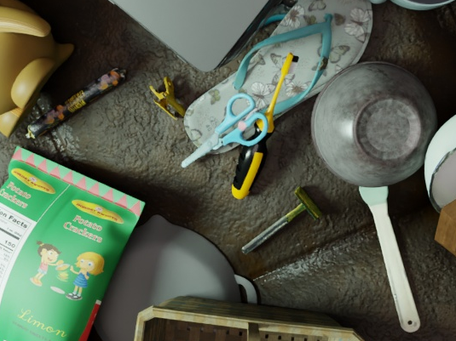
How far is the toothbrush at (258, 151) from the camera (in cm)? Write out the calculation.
Edge pixels: (291, 53), (235, 198)
Real size across the line of sight ≈ 17.7 cm
Apparent size = √((291 − 235)² + (198 − 53)²) = 155 px
Focal length ≈ 780 px
Depth = focal length × real size ÷ apparent size = 780 × 17.7 ÷ 155 = 89.1 cm
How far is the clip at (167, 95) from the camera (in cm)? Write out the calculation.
Edge pixels: (163, 78), (182, 117)
Real size across the line of sight ≈ 5.2 cm
Apparent size = √((182 − 163)² + (117 − 78)²) = 43 px
Depth = focal length × real size ÷ apparent size = 780 × 5.2 ÷ 43 = 94.3 cm
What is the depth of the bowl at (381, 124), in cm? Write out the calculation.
Edge pixels: (310, 124), (437, 124)
Real size across the line of sight ≈ 13.9 cm
Apparent size = 437 − 310 = 127 px
Depth = focal length × real size ÷ apparent size = 780 × 13.9 ÷ 127 = 85.4 cm
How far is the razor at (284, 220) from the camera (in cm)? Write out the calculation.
Edge pixels: (241, 250), (321, 210)
Real size across the line of sight ≈ 10.6 cm
Apparent size = √((321 − 241)² + (250 − 210)²) = 89 px
Depth = focal length × real size ÷ apparent size = 780 × 10.6 ÷ 89 = 92.9 cm
